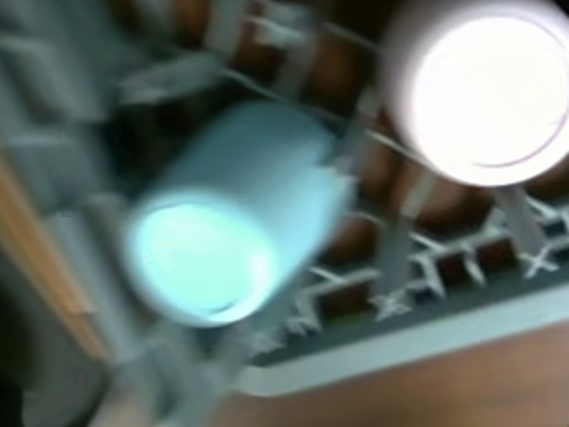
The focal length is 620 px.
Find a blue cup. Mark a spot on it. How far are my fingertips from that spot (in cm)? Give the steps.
Where the fingertips would meet: pixel (291, 405), depth ≈ 9.5 cm
Blue cup: pixel (237, 212), depth ≈ 21.0 cm
Forward = object depth − fingertip depth = 21.0 − 9.5 = 11.5 cm
Right of the fingertips ≈ -1.9 cm
Down from the fingertips ≈ -2.4 cm
Total distance = √(forward² + right² + down²) = √(11.5² + (-1.9)² + (-2.4)²) = 11.9 cm
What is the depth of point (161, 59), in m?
0.298
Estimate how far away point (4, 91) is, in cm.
22.7
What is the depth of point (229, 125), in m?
0.264
